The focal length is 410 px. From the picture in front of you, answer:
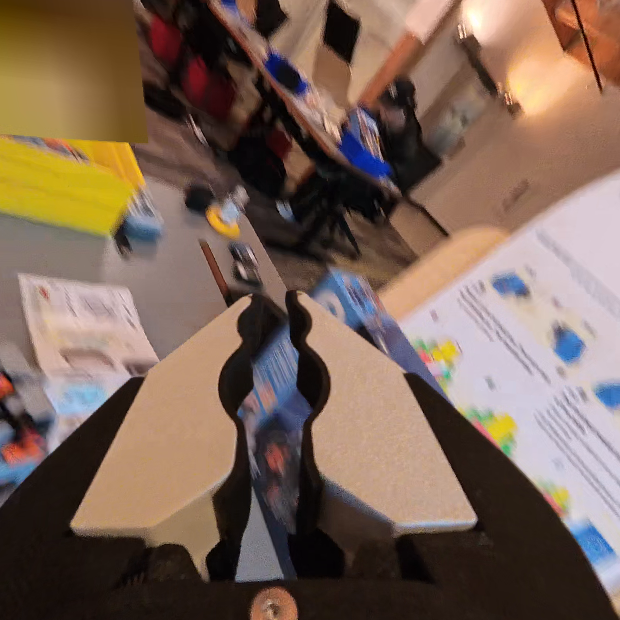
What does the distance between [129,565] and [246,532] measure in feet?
1.264

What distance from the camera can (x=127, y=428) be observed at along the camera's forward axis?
78mm

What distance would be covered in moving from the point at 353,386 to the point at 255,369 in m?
0.367

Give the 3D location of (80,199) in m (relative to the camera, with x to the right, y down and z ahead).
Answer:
(-0.297, -0.140, 0.511)

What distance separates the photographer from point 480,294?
1.423ft

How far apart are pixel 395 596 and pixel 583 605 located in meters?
0.026

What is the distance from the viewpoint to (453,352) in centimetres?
42.9

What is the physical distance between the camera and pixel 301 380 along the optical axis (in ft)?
0.359

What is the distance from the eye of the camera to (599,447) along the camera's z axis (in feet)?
1.200

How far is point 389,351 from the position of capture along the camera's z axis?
340 mm

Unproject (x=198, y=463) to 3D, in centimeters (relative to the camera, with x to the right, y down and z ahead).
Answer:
(-2.1, 2.8, 7.1)

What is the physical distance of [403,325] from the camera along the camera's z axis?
455 millimetres

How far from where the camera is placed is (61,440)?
1.075 ft

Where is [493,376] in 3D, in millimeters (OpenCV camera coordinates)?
(179, 68, 410)

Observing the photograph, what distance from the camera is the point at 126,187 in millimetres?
525
